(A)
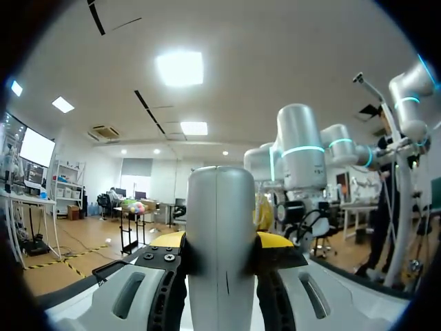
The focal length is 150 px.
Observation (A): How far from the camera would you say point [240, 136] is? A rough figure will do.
around 3.8 m
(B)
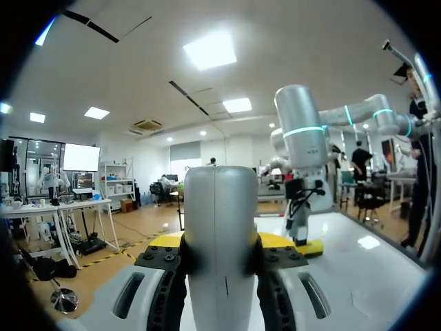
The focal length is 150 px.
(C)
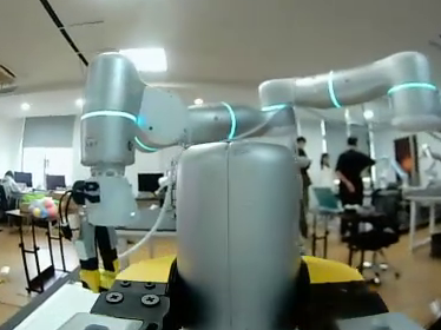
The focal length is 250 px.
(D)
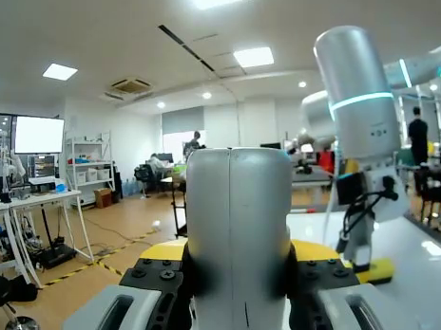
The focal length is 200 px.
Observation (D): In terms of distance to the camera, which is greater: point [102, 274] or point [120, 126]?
point [120, 126]
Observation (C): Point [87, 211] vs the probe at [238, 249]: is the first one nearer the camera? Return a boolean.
false
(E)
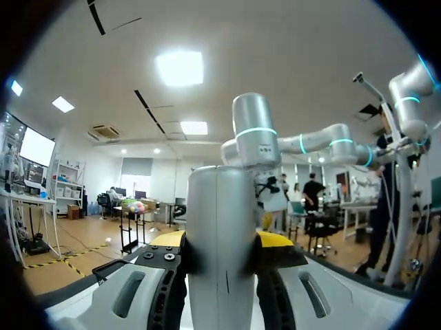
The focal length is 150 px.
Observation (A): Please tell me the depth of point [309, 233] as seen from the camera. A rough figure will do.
around 0.2 m
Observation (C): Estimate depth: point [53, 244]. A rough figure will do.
around 2.9 m
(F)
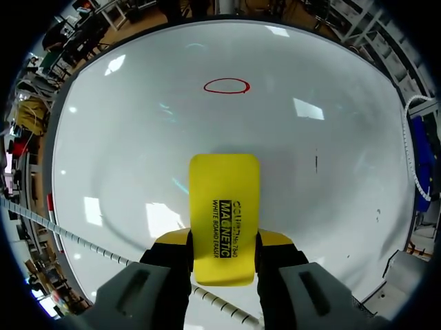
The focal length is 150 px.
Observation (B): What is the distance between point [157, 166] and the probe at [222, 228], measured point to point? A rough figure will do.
around 5.9 m
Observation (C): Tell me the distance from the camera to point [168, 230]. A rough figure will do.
around 1.5 m
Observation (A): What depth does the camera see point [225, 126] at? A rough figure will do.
around 3.3 m
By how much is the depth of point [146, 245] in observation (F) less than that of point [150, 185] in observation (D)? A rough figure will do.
5.0 m
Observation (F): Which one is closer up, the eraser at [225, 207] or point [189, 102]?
the eraser at [225, 207]
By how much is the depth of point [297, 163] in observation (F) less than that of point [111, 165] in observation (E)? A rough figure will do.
4.3 m
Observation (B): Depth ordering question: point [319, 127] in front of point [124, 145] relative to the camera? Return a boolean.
true
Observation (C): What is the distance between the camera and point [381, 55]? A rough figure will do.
around 2.7 m
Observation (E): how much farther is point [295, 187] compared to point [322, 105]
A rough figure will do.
around 2.4 m
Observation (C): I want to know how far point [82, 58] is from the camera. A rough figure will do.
around 2.8 m
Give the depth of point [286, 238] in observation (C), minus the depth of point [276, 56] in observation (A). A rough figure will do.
-1.3 m
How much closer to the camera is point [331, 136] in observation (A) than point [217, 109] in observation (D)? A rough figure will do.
4.6 m
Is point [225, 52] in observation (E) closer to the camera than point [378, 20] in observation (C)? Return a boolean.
true
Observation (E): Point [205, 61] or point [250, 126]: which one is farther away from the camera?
point [205, 61]
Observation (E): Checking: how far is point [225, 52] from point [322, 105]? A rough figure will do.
around 2.0 m
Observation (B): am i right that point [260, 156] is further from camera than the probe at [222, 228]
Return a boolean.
true
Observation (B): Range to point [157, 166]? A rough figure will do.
around 5.4 m
